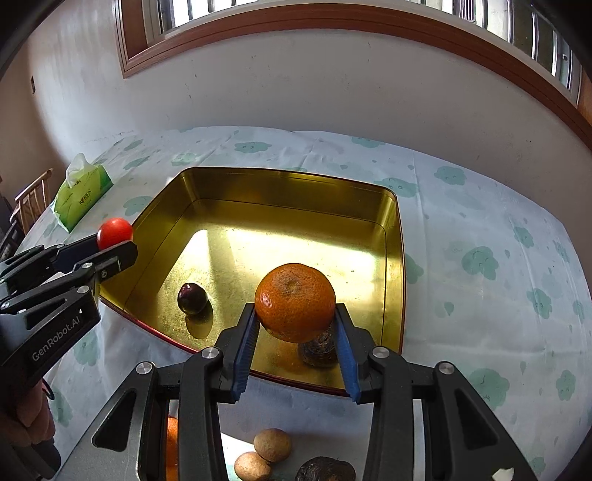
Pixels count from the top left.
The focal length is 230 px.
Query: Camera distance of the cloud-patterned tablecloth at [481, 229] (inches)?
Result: 9
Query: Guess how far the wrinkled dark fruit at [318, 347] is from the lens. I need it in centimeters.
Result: 14
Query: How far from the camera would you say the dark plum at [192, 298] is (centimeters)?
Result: 17
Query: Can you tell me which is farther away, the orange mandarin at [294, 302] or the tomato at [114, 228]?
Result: tomato
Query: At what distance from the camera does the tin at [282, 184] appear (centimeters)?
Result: 23
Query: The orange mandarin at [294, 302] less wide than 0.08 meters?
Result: yes
